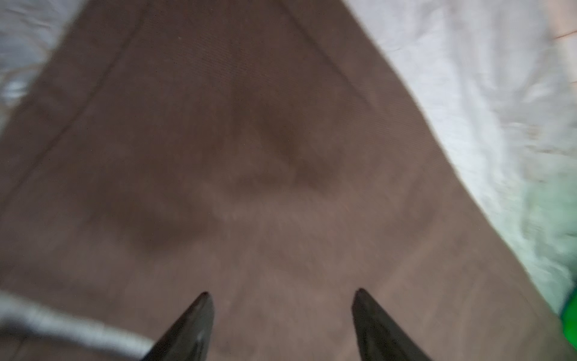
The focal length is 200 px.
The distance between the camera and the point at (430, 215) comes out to 18 centimetres.
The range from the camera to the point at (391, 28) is 14 centimetres.
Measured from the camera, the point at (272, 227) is 13 centimetres away.
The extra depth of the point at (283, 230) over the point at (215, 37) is 3 centimetres.
